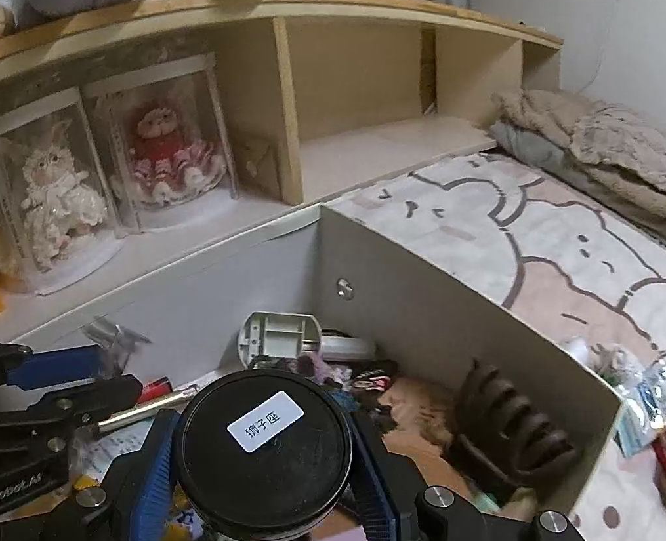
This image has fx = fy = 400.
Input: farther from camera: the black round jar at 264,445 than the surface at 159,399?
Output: no
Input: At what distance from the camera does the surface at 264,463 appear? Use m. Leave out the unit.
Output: 0.09
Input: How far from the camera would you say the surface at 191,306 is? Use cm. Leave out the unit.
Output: 27
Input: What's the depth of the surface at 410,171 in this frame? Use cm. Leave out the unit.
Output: 67
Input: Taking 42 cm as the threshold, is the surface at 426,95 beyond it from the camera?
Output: yes
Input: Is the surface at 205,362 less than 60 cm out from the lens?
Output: yes
